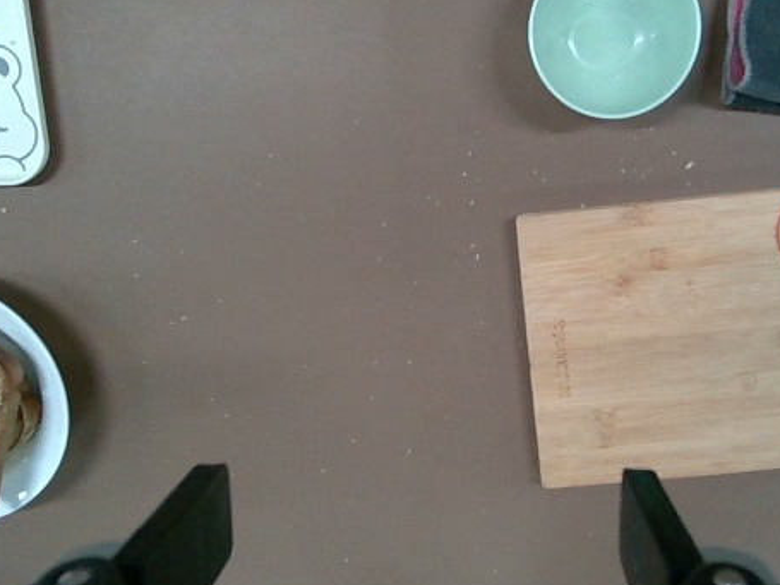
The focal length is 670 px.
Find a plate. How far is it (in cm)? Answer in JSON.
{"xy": [31, 464], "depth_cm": 56.7}
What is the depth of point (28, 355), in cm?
54.6
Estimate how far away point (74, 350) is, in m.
0.577
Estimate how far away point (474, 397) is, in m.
0.572
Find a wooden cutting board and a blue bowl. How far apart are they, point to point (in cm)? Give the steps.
Wooden cutting board: pixel (667, 309), depth ≈ 53.7 cm
Blue bowl: pixel (614, 21), depth ≈ 49.7 cm
Offset in the image plane ≈ 22.6 cm
Depth offset = 53.7 - 49.7 = 4.0 cm
Distance = √(offset in the image plane² + depth offset²) = √(22.6² + 4.0²) = 23.0 cm
